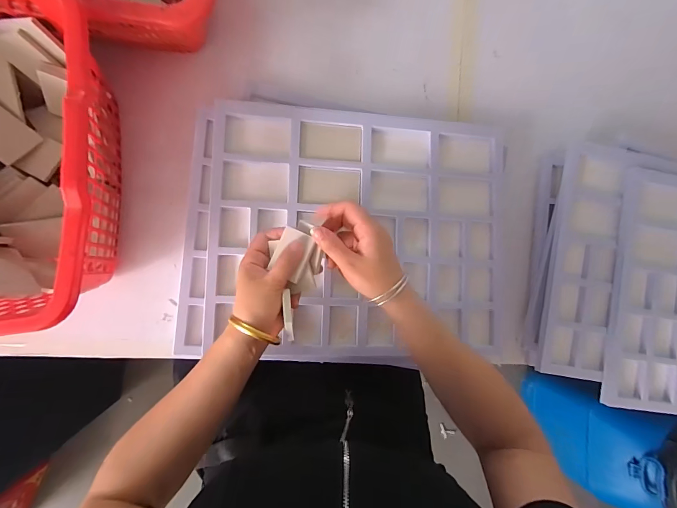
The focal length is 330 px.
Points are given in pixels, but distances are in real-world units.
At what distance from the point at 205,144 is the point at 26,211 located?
24.7 cm

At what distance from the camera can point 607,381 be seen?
1.543 feet

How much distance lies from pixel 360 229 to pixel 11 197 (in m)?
0.45

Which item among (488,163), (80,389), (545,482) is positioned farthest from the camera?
(80,389)

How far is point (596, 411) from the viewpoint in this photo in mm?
929

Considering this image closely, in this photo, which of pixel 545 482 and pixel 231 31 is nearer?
pixel 545 482

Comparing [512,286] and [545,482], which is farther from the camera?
[512,286]

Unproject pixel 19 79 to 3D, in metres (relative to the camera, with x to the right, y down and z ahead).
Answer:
(-0.394, -0.216, 0.410)

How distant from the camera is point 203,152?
46.7 cm

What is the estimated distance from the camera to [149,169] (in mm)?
501

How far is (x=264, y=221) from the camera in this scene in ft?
1.51

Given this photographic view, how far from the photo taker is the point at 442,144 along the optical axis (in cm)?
49.6

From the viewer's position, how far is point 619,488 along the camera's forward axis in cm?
89.4

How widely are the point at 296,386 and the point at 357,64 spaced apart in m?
0.50

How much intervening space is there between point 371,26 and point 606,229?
1.563 ft

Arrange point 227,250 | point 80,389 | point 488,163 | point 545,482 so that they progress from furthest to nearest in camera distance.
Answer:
point 80,389 > point 488,163 > point 227,250 > point 545,482

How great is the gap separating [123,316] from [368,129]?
45.2 cm

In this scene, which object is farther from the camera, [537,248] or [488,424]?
[537,248]

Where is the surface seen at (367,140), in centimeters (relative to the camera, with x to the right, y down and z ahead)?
(4.2, -16.5, 48.3)

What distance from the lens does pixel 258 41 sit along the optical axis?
1.633ft

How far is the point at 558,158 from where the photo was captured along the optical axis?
1.749ft

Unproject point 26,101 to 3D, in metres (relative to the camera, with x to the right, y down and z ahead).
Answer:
(-0.403, -0.197, 0.428)

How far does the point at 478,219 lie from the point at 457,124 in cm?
15.5
